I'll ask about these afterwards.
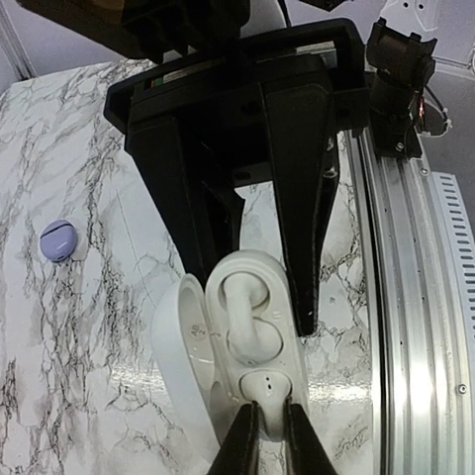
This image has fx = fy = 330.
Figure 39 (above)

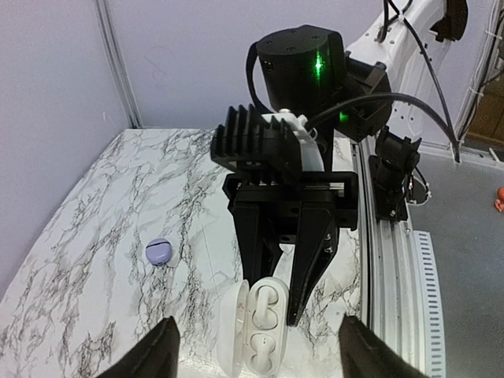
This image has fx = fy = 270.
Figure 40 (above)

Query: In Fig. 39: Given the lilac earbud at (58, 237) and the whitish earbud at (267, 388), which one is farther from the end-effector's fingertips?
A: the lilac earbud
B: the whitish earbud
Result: A
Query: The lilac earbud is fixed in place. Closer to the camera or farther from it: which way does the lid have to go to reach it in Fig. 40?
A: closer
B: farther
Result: B
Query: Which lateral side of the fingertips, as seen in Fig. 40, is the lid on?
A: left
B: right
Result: A
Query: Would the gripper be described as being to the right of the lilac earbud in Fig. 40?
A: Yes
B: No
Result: A
